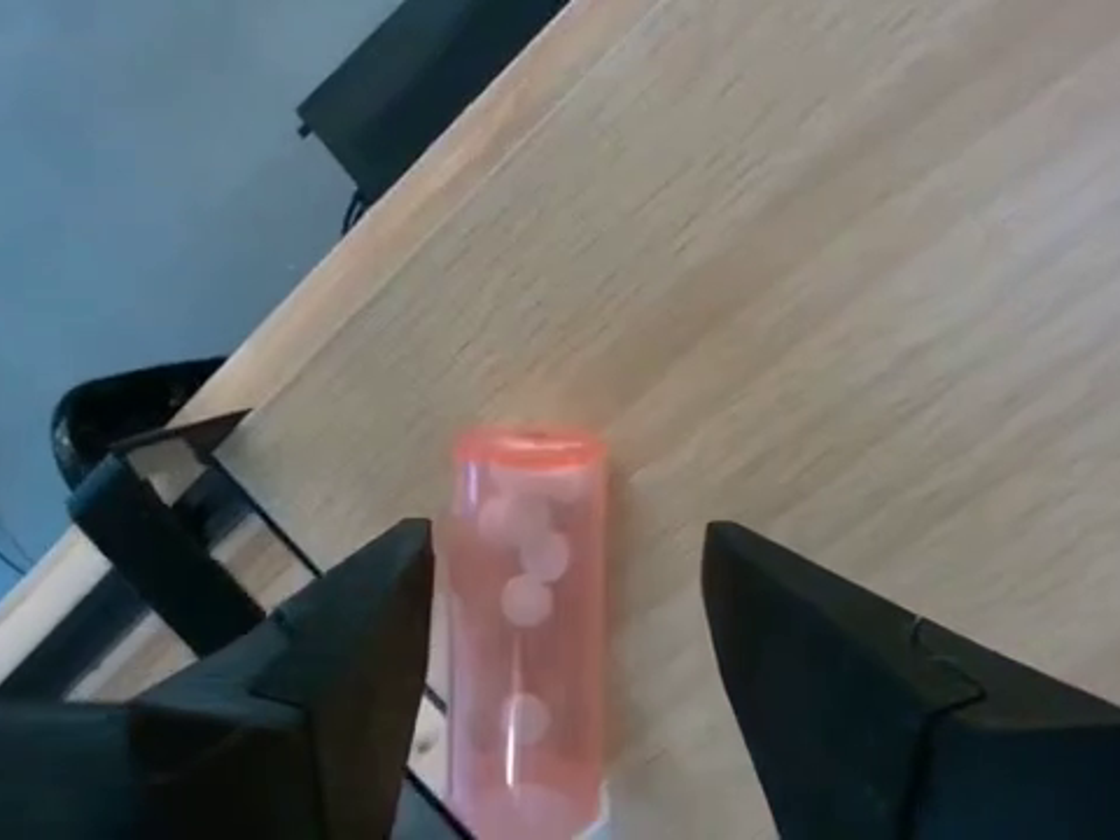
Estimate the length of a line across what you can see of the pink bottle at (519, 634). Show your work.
Physical size ≈ 2.3 cm
Edge pixels: (451, 634), (603, 634)
Apparent size = 603 - 451 = 152 px
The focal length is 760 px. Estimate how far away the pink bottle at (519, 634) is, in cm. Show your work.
Depth = focal length * physical size / apparent size = 760 * 2.3 / 152 = 11.5 cm
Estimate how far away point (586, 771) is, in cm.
11.5
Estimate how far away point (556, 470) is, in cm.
10.9
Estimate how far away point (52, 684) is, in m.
0.310
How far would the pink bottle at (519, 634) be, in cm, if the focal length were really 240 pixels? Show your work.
Depth = focal length * physical size / apparent size = 240 * 2.3 / 152 = 3.6 cm
